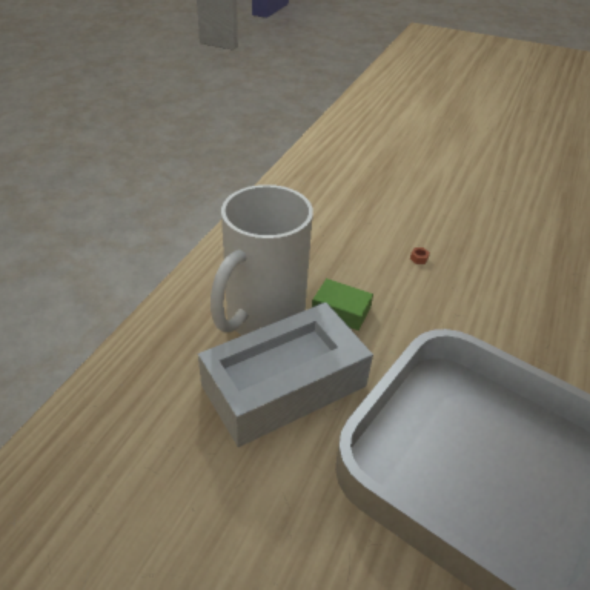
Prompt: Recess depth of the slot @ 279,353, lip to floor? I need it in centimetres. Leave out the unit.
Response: 1.2

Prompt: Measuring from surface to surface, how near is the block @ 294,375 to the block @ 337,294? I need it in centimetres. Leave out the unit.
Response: 1.7

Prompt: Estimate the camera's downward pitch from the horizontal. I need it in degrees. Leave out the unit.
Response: 43

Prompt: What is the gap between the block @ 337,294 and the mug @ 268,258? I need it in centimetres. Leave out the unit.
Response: 0.5

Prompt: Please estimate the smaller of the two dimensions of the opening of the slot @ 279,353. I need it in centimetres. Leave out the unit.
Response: 3.2

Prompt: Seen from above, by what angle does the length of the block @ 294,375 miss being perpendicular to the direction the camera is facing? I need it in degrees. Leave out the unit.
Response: 31

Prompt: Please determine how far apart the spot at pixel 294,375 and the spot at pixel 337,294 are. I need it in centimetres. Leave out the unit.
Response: 11.6

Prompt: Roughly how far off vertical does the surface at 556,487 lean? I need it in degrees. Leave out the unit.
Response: 90

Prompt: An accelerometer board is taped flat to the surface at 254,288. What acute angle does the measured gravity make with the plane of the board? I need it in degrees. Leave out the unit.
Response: 0

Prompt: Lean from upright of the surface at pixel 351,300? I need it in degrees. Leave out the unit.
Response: 90

